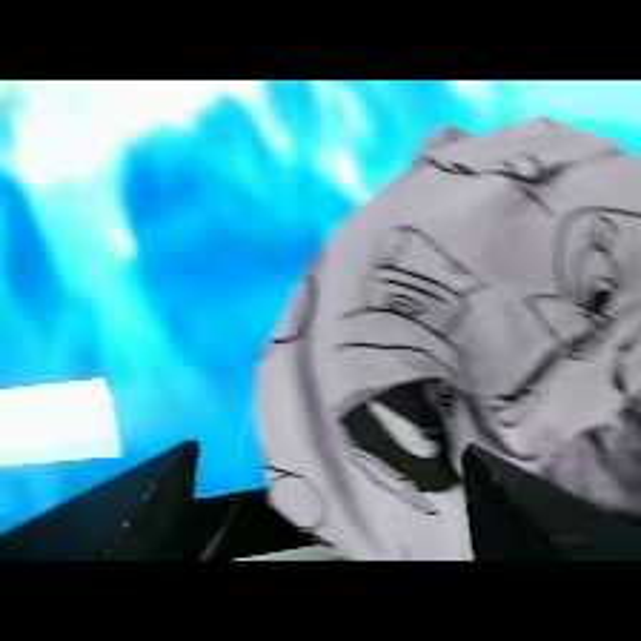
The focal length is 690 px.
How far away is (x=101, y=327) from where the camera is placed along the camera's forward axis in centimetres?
35.2

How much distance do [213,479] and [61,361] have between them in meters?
0.10

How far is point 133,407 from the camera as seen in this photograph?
360 mm

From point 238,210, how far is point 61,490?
0.18 m

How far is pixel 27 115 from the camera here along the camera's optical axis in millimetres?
334

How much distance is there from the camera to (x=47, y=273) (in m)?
0.35

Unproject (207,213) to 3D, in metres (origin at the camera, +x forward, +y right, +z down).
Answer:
(0.345, -0.046, -0.060)

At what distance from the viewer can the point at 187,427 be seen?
36.3 centimetres

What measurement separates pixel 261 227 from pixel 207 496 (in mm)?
147

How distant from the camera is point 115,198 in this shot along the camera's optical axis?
342 millimetres

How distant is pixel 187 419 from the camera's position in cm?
36.2

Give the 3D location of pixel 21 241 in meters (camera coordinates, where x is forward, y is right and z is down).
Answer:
(0.343, -0.138, -0.045)

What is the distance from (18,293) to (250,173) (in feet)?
0.43

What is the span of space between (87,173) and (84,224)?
0.083 ft

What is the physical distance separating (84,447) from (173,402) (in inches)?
2.09

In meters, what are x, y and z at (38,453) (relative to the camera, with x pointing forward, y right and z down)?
(0.362, -0.137, 0.064)

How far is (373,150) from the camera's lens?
0.34 metres

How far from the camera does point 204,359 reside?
0.36 m
